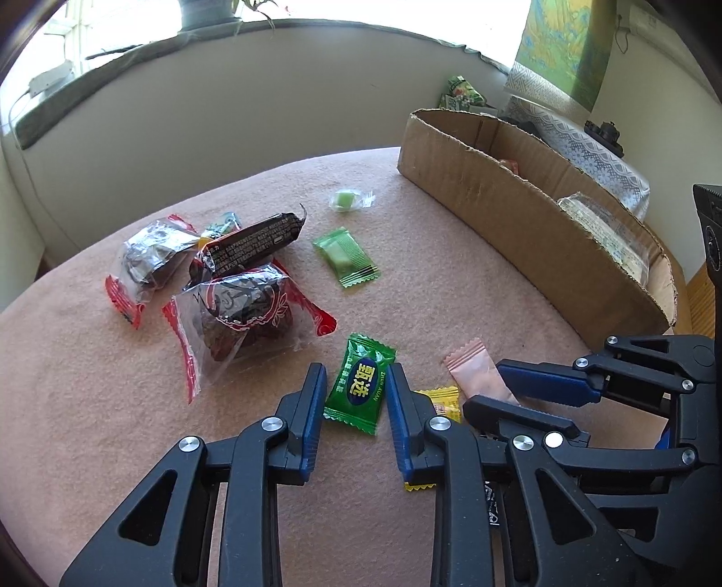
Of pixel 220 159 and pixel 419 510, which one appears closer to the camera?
pixel 419 510

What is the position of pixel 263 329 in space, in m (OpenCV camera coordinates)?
(-0.039, 0.012, 0.112)

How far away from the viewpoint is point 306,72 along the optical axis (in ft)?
1.509

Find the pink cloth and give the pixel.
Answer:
(450, 293)

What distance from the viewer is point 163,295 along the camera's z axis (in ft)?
0.464

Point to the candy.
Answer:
[362,388]

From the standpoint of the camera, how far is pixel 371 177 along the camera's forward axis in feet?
0.760

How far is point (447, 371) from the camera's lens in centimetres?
13.2

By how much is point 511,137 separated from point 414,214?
0.200 meters

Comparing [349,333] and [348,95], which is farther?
[348,95]

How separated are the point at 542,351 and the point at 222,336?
0.563 feet

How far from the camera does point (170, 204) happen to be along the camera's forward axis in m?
0.509

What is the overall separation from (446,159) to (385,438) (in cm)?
18.7

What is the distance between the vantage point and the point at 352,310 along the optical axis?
15.0 cm

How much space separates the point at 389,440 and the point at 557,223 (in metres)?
0.150

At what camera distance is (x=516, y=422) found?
90mm

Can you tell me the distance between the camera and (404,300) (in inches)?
6.12

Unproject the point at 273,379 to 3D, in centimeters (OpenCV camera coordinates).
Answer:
(-3.9, 3.7, 12.2)

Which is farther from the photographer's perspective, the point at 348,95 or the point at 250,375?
the point at 348,95
